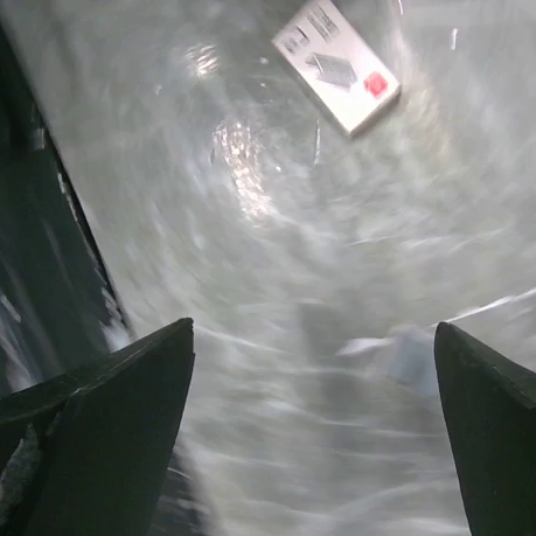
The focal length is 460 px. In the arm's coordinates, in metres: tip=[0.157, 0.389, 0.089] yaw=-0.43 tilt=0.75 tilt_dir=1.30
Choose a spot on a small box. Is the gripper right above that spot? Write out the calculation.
Small box: at (318, 41)
Spot straight below the gripper: (343, 291)
Offset right in the picture ≈ -0.009 m
Offset up in the picture ≈ 0.114 m
Picture right, in the arm's axes = (cos(yaw), sin(yaw)) = (cos(-0.43), sin(-0.43)) = (0.909, -0.417)
Picture up, in the arm's axes = (-sin(yaw), cos(yaw)) = (0.417, 0.909)
Move = offset right × picture right + offset up × picture up = -0.009 × (0.909, -0.417) + 0.114 × (0.417, 0.909) = (0.039, 0.107) m
Goal = tip + move = (0.157, 0.389) + (0.039, 0.107) = (0.196, 0.496) m
Distance to move = √(0.039² + 0.107²) = 0.114 m
Lined up (within 0.02 m)? 0.114 ≥ 0.02, so no
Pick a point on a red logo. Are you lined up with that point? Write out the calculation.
Red logo: at (375, 84)
Spot straight below the gripper: (343, 291)
Offset right in the picture ≈ 0.016 m
Offset up in the picture ≈ 0.094 m
Picture right, in the arm's axes = (cos(yaw), sin(yaw)) = (cos(-0.43), sin(-0.43)) = (0.909, -0.417)
Picture up, in the arm's axes = (-sin(yaw), cos(yaw)) = (0.417, 0.909)
Move = offset right × picture right + offset up × picture up = 0.016 × (0.909, -0.417) + 0.094 × (0.417, 0.909) = (0.054, 0.079) m
Goal = tip + move = (0.157, 0.389) + (0.054, 0.079) = (0.211, 0.468) m
Distance to move = √(0.054² + 0.079²) = 0.096 m
Lined up (within 0.02 m)? 0.096 ≥ 0.02, so no
